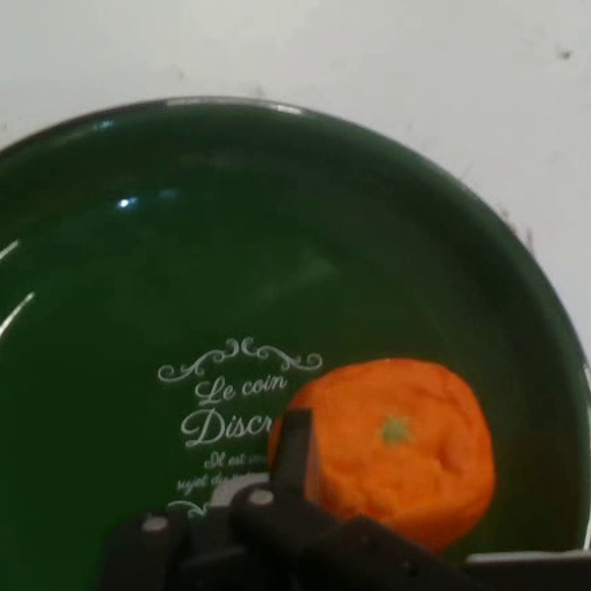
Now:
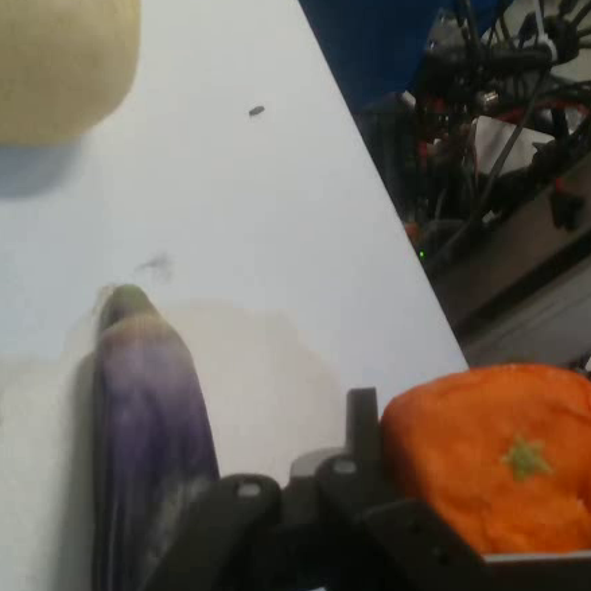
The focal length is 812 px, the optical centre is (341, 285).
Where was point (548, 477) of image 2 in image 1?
moved
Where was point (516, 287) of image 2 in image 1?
out of view
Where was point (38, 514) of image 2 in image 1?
out of view
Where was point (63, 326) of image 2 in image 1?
out of view
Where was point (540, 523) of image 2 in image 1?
moved
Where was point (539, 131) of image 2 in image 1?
out of view
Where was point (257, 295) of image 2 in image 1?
out of view
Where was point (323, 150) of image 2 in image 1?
out of view
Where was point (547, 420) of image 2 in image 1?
moved
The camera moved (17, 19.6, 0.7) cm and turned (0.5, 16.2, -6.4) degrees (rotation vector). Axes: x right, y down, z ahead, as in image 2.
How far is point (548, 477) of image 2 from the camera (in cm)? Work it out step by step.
Same point in image 1: it moved, so can't triangulate
Depth by eye ≈ 14.7 cm
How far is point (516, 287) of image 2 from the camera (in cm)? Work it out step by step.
Same point in image 1: out of view, so can't triangulate
Depth by eye ≈ 58.9 cm
